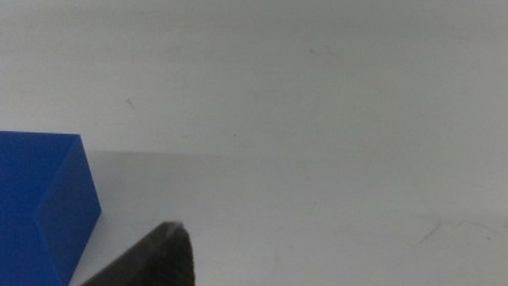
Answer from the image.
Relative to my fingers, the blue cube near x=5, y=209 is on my left.
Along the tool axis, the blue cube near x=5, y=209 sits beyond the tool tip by 109 mm.
